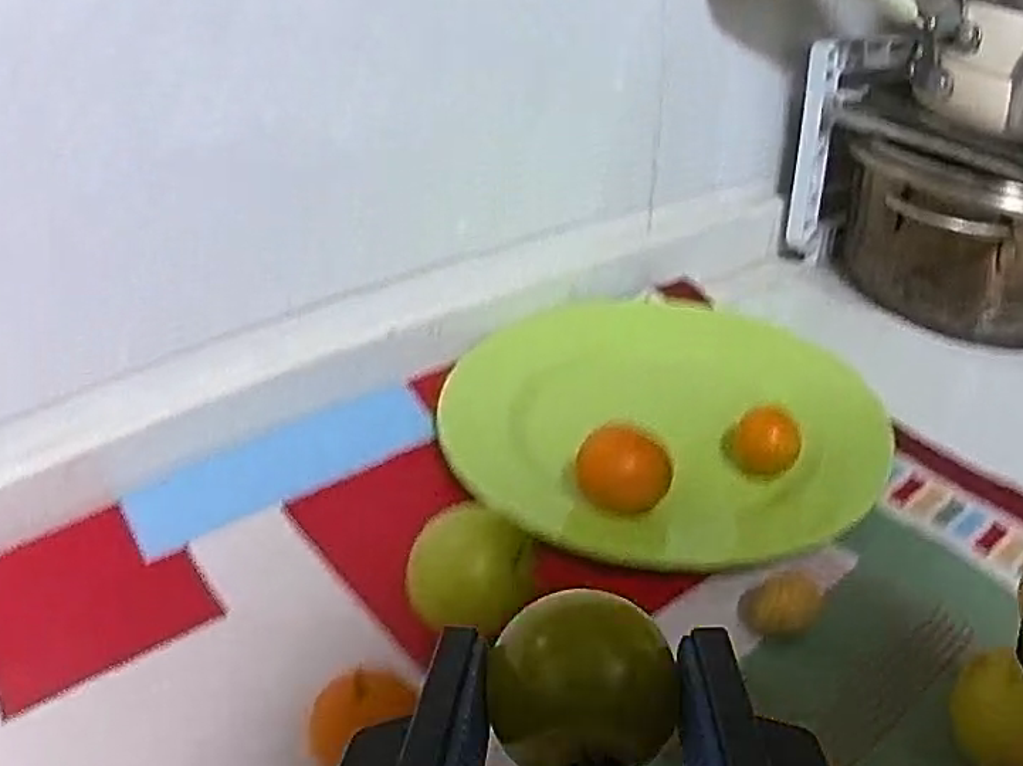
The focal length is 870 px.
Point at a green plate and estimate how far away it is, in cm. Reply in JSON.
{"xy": [681, 372], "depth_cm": 47.3}
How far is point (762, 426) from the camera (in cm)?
39.2
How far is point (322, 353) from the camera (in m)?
0.41
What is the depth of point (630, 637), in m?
0.12
